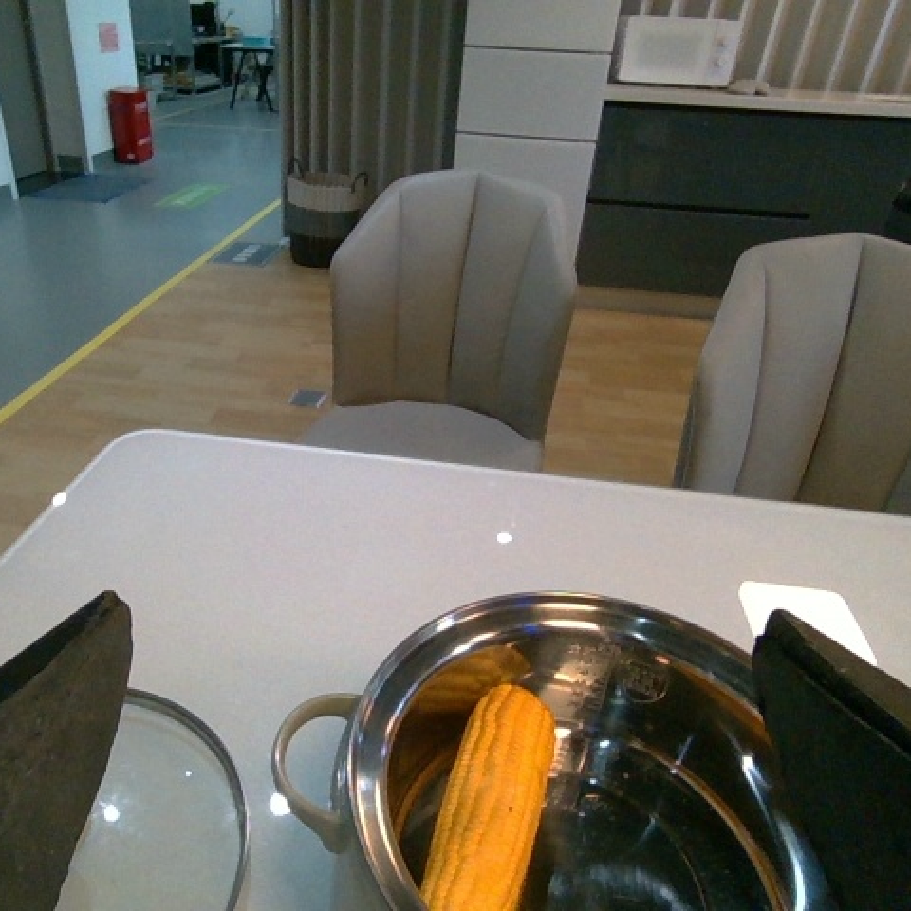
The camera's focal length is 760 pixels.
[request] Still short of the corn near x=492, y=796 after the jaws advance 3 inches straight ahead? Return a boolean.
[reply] true
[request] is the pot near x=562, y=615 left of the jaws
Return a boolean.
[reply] false
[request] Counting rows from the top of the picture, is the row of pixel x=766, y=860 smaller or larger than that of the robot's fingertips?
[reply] larger
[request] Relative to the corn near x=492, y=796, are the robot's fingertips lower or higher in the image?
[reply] higher
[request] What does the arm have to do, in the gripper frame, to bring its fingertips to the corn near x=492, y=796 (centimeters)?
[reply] right 4.9 / down 24.4 / forward 15.3
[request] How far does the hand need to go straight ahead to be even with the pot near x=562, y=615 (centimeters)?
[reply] 24.8
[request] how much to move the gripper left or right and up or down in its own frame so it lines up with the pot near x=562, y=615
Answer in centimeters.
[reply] right 9.9 / down 21.5
